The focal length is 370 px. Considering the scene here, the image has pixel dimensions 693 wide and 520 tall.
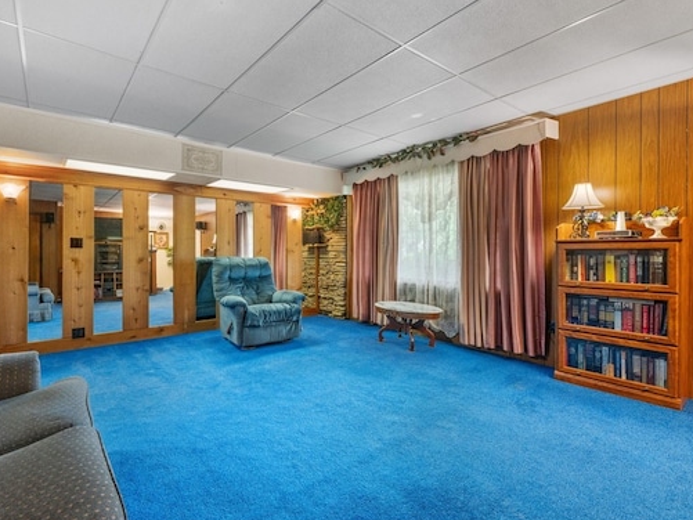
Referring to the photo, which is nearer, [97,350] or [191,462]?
[191,462]

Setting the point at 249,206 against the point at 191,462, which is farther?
the point at 249,206

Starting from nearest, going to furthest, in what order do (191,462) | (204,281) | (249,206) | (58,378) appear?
1. (191,462)
2. (58,378)
3. (204,281)
4. (249,206)

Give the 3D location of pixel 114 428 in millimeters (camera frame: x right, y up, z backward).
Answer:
(-1481, -1066, -2200)

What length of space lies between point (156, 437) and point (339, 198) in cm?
470

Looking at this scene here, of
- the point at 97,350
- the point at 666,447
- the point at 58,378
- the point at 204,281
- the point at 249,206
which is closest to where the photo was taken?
the point at 666,447

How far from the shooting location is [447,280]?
466cm

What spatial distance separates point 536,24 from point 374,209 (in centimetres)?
343

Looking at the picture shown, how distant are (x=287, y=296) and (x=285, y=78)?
262 cm

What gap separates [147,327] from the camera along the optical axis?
4.56m

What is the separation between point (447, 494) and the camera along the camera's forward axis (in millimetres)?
1771

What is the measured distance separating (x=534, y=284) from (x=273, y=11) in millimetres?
3366

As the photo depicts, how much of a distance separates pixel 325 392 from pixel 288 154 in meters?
3.36

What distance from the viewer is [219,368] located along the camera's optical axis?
3449mm

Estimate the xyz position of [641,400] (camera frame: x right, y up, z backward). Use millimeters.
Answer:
(2237, -1076, -3025)

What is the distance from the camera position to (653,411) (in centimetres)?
284

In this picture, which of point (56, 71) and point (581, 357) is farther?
point (581, 357)

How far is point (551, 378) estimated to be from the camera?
348cm

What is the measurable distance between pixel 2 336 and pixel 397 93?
15.5ft

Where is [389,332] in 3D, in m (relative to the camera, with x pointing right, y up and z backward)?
(0.57, -1.01, -5.15)

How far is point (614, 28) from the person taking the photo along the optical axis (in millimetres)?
2400

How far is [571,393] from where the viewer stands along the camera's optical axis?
10.3 feet

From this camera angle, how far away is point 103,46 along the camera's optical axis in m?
2.28
